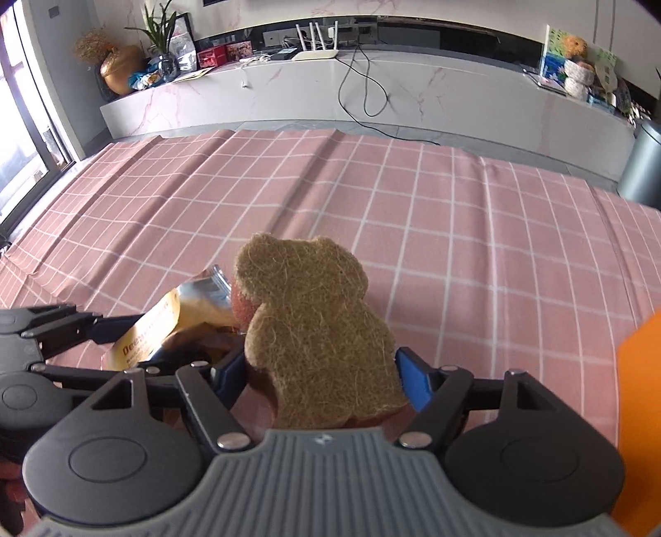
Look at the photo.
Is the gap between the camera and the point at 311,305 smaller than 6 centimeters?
Nope.
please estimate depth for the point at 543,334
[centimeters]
17.7 centimeters.
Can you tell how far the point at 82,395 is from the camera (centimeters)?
9.7 centimeters.
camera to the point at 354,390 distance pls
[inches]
4.2 inches.
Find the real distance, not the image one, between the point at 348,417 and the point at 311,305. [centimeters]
4.8 centimeters.
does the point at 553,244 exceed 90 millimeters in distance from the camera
Yep.
